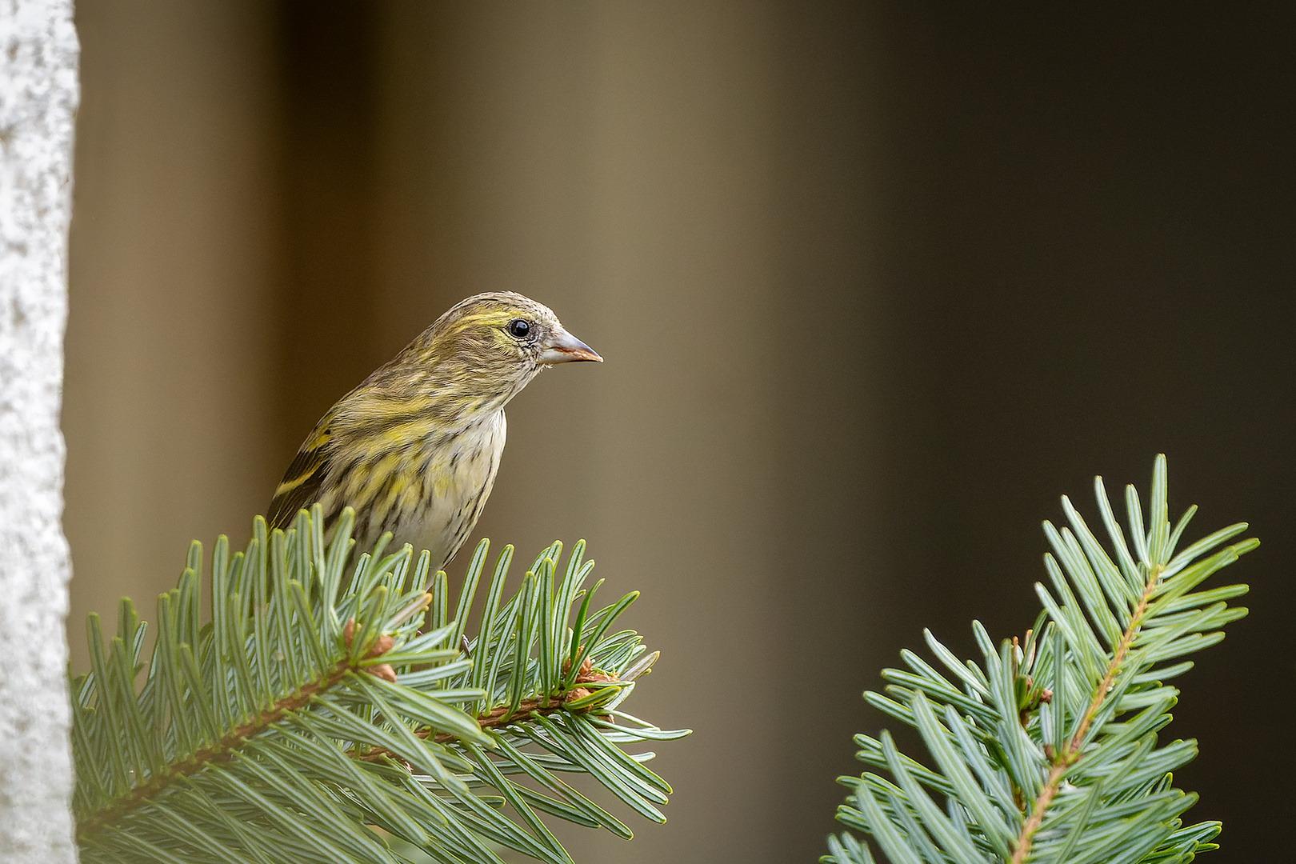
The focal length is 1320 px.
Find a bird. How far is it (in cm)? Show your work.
Pixel: (428, 426)
Endpoints: (273, 527), (550, 310)
Apparent size = √((550 − 273)² + (527 − 310)²) = 352 px
Physical size ≈ 7.3 cm
Depth = focal length × physical size ÷ apparent size = 1320 × 7.3 ÷ 352 = 27.4 cm
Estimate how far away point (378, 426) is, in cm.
27.0
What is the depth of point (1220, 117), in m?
0.352
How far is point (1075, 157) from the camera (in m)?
0.377
